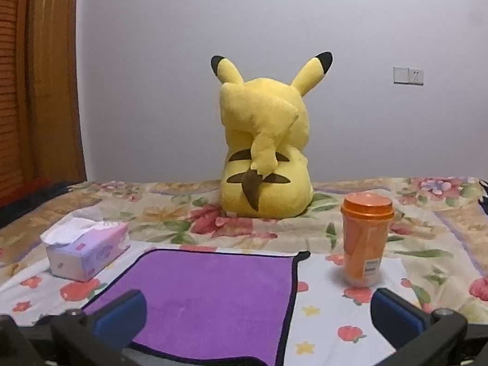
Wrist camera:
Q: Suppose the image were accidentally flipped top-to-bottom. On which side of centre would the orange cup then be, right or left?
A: right
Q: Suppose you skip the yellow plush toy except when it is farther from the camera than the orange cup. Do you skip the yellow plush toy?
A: no
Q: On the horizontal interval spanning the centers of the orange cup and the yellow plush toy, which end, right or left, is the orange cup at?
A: right
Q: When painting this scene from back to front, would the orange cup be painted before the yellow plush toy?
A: no
